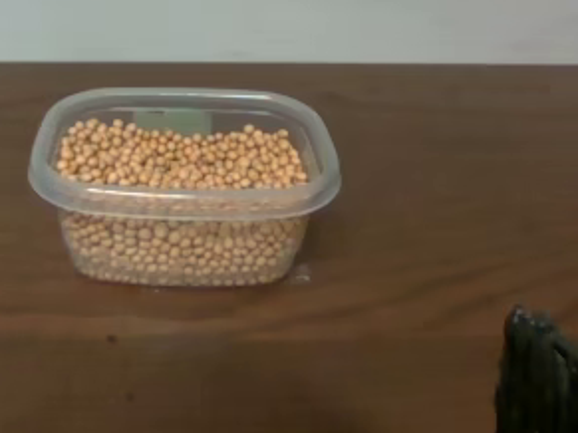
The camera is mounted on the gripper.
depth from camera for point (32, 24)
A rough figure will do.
Looks like 55 cm.
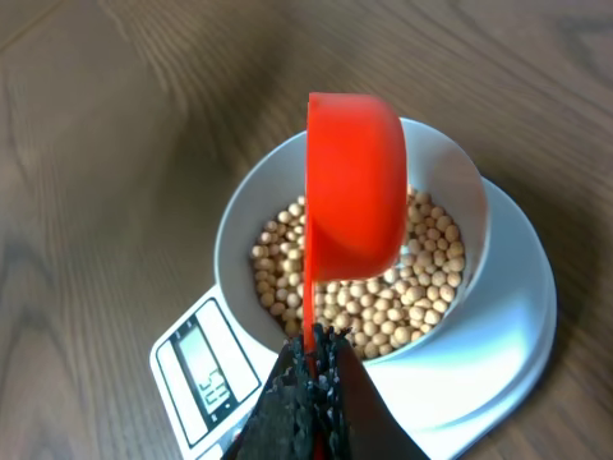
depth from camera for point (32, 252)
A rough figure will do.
Looks like 40 cm.
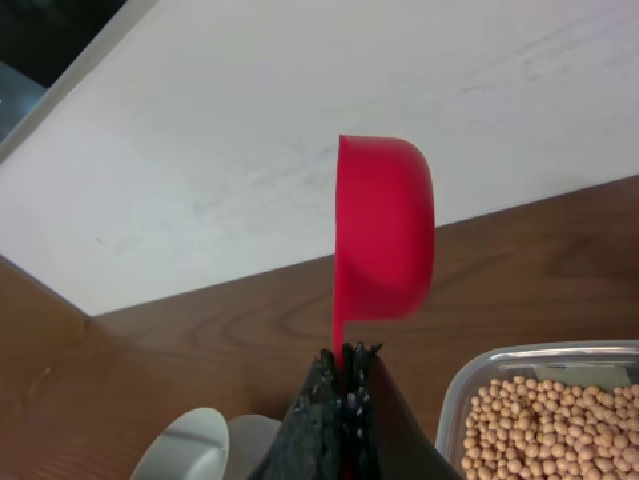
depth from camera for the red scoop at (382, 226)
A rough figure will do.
Looks like 10 cm.
